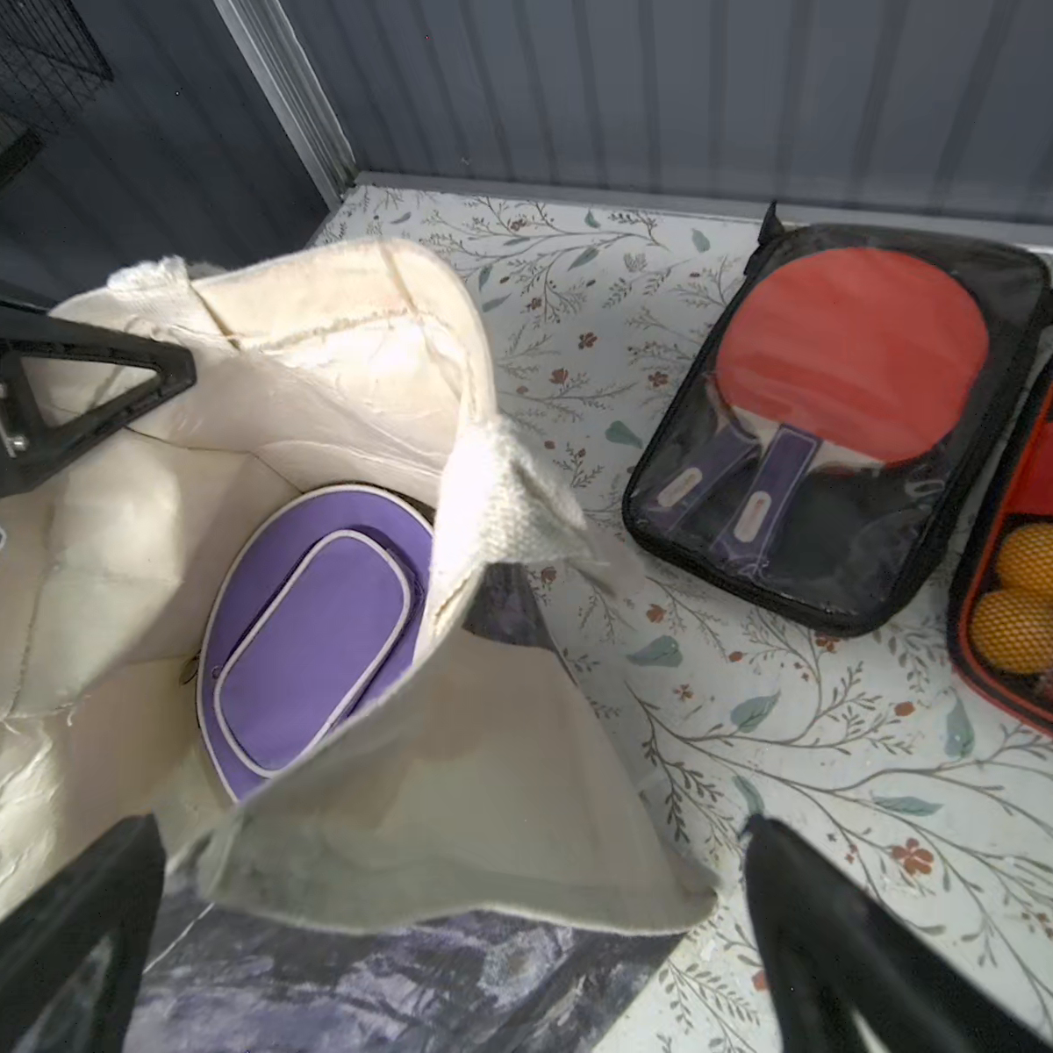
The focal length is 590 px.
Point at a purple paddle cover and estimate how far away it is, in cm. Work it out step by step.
Location: (310, 655)
Edges: (237, 753), (386, 553)
Apparent span = √((386 - 237)² + (753 - 553)²) = 249 px
Physical span ≈ 13.3 cm
Distance from the camera = focal length × physical span / apparent span = 590 × 13.3 / 249 = 31.5 cm
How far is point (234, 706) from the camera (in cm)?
33.9
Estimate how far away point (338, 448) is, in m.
0.316
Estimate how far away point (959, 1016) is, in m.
0.063
